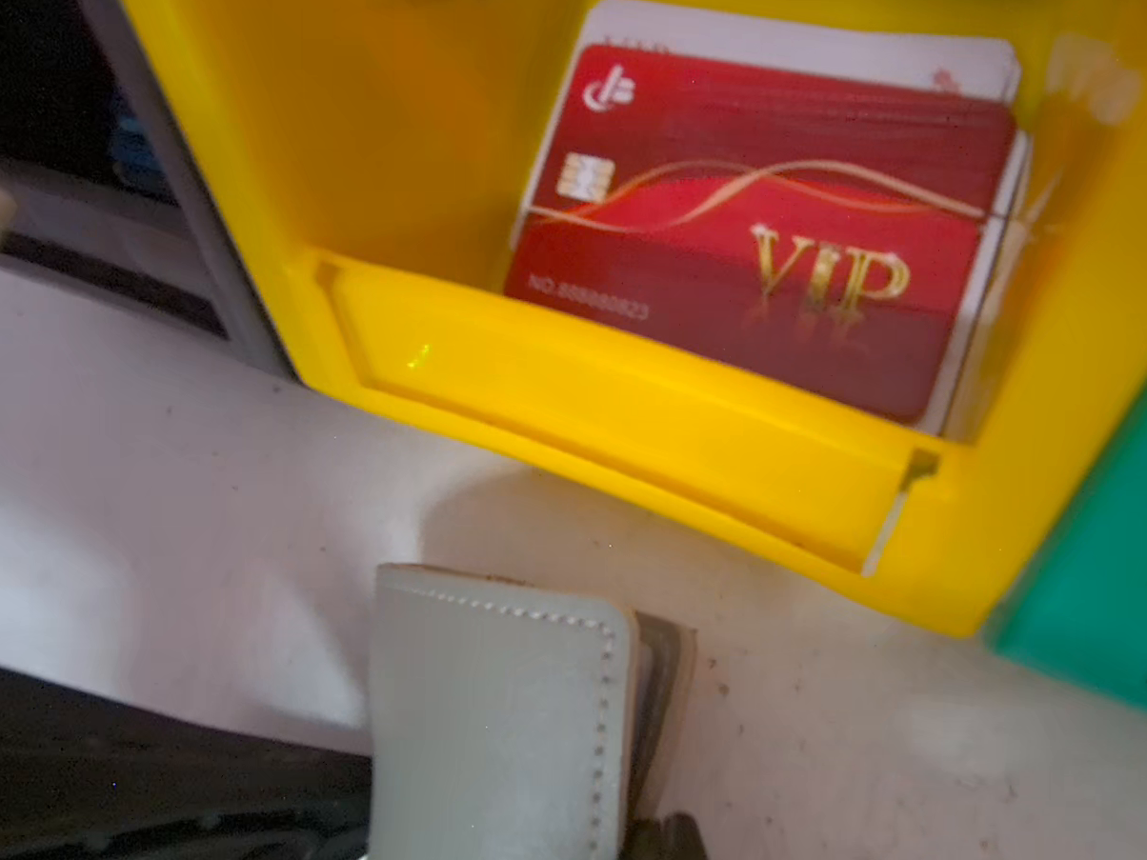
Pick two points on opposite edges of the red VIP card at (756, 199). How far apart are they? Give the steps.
Real size ≈ 8.8 cm
Opposite edges: (553, 134), (985, 273)
Apparent size = √((985 − 553)² + (273 − 134)²) = 454 px
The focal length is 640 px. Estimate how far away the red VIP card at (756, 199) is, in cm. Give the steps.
Distance from the camera = focal length × real size ÷ apparent size = 640 × 8.8 ÷ 454 = 12.4 cm
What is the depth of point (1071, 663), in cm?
7.8
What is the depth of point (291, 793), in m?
0.114
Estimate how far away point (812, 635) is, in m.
0.121
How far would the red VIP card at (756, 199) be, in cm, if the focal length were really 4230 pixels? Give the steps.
Distance from the camera = focal length × real size ÷ apparent size = 4230 × 8.8 ÷ 454 = 82.0 cm
